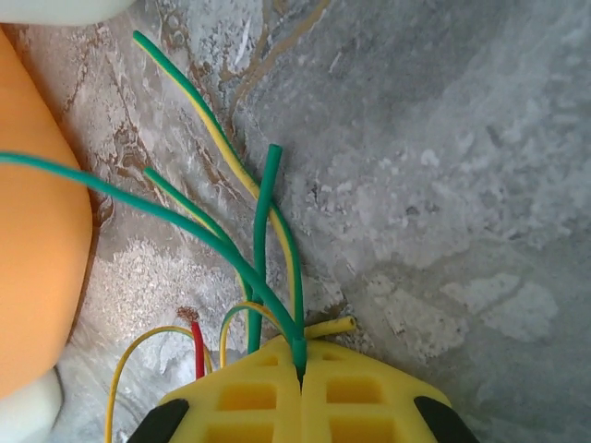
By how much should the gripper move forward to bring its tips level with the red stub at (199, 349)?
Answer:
2.7 cm
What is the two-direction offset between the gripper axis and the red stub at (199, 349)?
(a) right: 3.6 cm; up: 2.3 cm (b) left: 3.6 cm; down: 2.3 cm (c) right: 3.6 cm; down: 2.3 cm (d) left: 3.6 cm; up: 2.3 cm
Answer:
(b)
